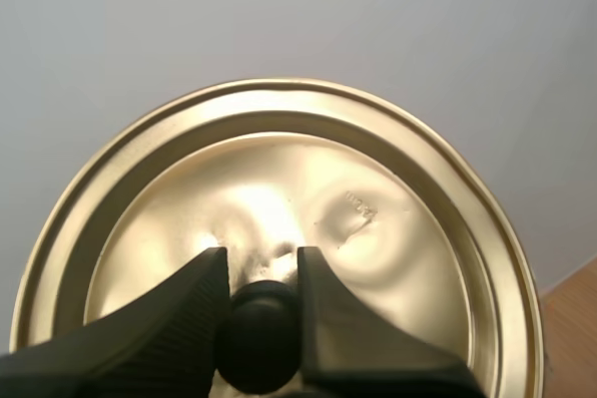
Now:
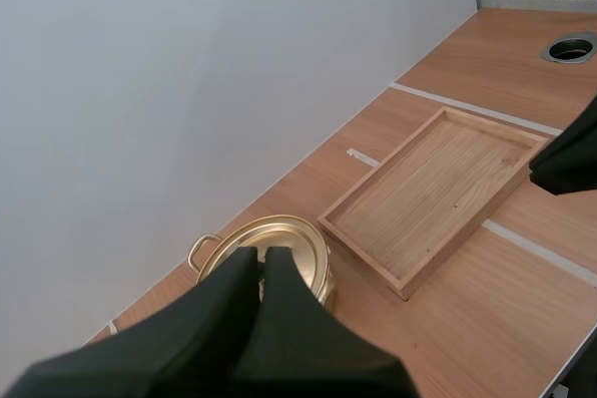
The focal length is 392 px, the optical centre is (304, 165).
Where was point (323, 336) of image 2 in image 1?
on the gripper
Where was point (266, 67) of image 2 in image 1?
[527, 212]
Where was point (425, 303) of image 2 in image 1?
out of view
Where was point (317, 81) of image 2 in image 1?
[575, 218]
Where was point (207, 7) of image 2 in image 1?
[485, 167]
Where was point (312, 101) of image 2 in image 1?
[564, 238]
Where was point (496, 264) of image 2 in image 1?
out of view
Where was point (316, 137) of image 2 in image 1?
[560, 271]
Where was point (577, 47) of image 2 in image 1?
out of view
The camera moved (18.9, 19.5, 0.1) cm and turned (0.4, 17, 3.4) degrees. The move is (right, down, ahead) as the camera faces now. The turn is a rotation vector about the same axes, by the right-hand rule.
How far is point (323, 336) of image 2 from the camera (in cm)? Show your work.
Same point in image 1: it moves with the camera, so can't triangulate
Estimated depth ≈ 6.8 cm
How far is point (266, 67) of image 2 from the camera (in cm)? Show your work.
Same point in image 1: (527, 212)
Lens distortion: small
Corrected for the turn = (527, 212) rotated by (-0.4, -17, -3.4) degrees = (394, 201)
Disparity in y = 201 − 67 = 134 px
Pixels from centre = 201 − 165 = 36 px
Depth = (focal length × move down − pixels from centre × move ahead) / disparity = (392 × 19.5 − 36 × 0.1) / 134 = (7644 − 3.6) / 134 = 7640.4 / 134 = 57.0 cm
